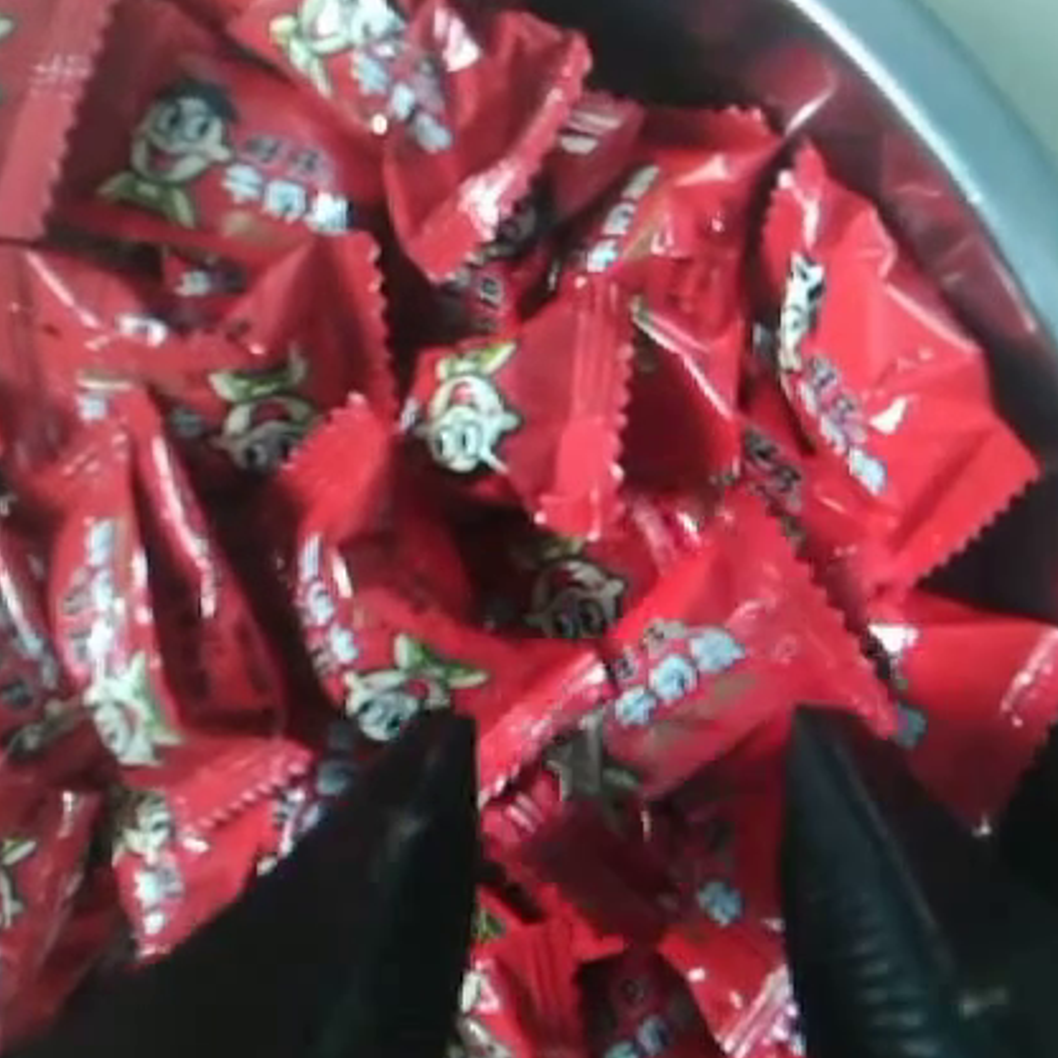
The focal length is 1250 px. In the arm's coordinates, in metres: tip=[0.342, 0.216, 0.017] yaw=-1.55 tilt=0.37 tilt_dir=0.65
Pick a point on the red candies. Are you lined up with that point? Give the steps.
Red candies: pixel (494, 403)
Going straight down, the gripper lands at: (649, 770)
Error right in the picture ≈ -0.016 m
Error up in the picture ≈ 0.036 m
Picture right, in the arm's axes = (cos(yaw), sin(yaw)) = (cos(-1.55), sin(-1.55)) = (0.021, -1.000)
Picture up, in the arm's axes = (-sin(yaw), cos(yaw)) = (1.000, 0.021)
Move = error right · picture right + error up · picture up = -0.016 · (0.021, -1.000) + 0.036 · (1.000, 0.021) = (0.036, 0.017) m
Target = tip + move = (0.342, 0.216) + (0.036, 0.017) = (0.378, 0.233) m
Distance to move = √(0.036² + 0.017²) = 0.040 m
Lined up (within 0.02 m)? 0.040 ≥ 0.02, so no
